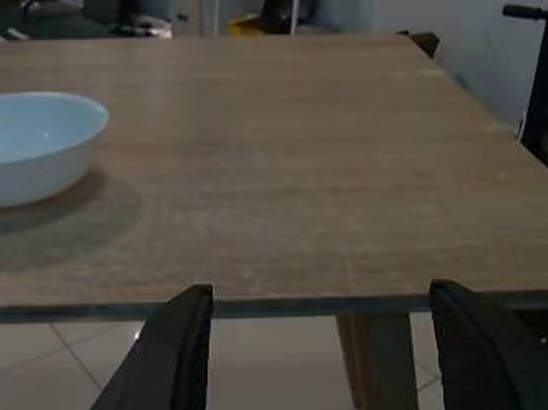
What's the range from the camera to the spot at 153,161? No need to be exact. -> Approximately 52 centimetres.
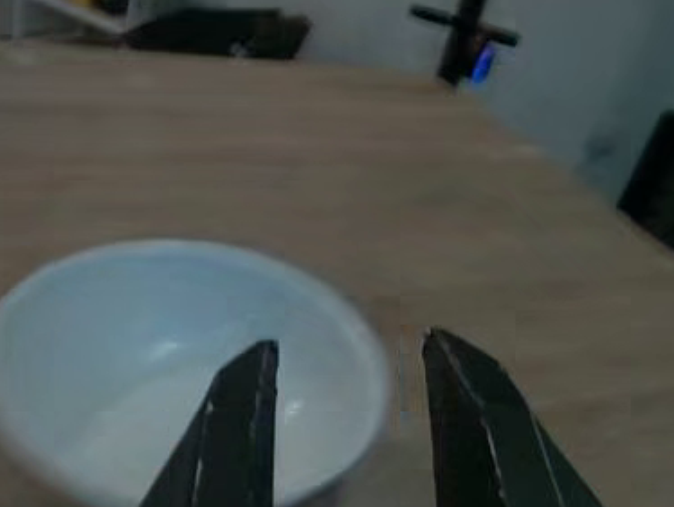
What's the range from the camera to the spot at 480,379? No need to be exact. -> Approximately 9 centimetres.
